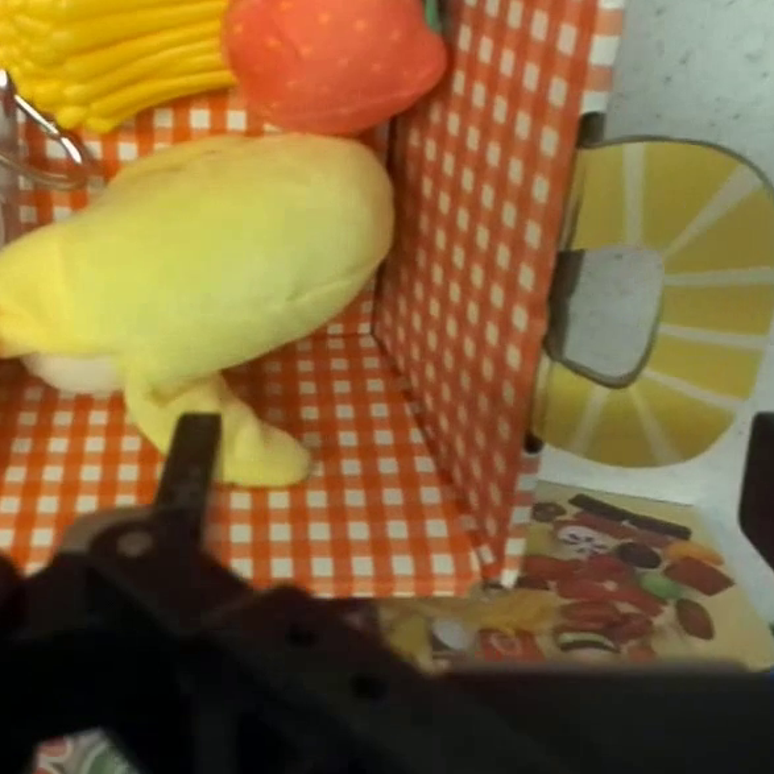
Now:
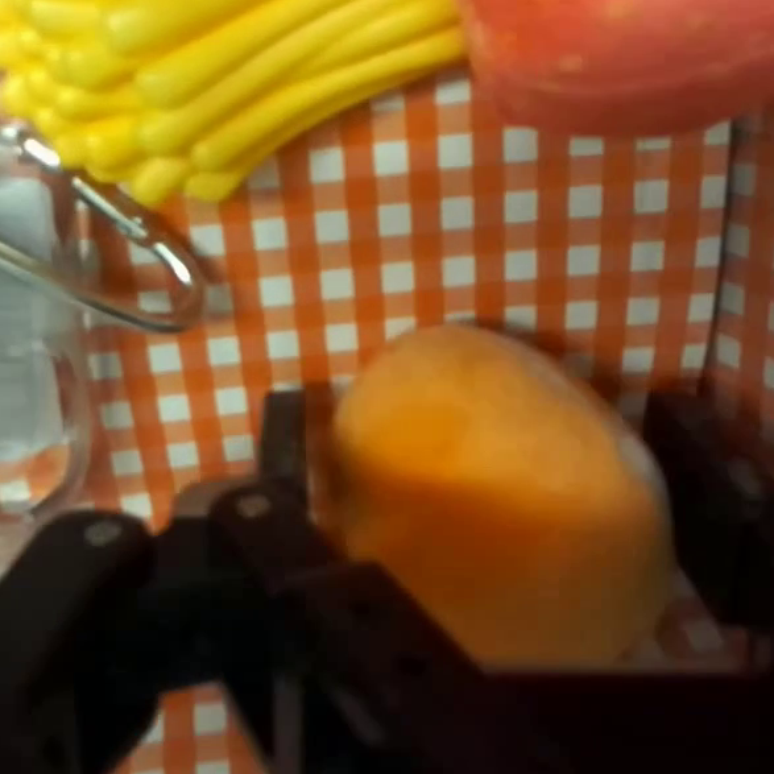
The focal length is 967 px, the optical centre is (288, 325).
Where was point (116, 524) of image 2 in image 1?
on the gripper
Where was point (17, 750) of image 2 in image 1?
on the gripper
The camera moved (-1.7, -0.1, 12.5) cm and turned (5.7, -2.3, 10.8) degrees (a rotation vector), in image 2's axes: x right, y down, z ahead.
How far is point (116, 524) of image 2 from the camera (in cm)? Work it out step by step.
Same point in image 1: it moves with the camera, so can't triangulate
Estimated depth ~ 11.7 cm
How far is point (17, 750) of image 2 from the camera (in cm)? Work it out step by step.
Same point in image 1: it moves with the camera, so can't triangulate
Estimated depth ~ 8.3 cm
